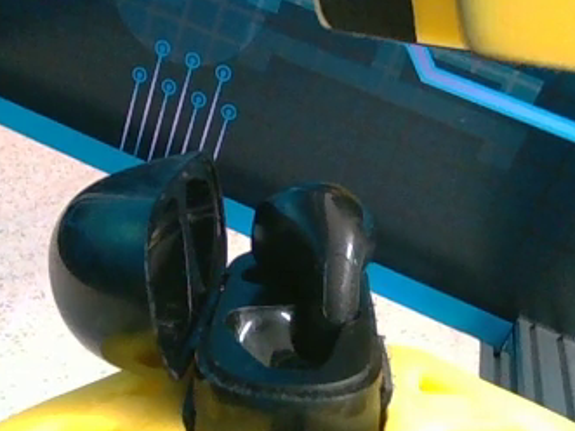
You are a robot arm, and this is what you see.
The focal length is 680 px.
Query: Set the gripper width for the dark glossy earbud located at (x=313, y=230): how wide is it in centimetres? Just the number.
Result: 1.3
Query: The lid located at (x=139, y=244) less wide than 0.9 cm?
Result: no
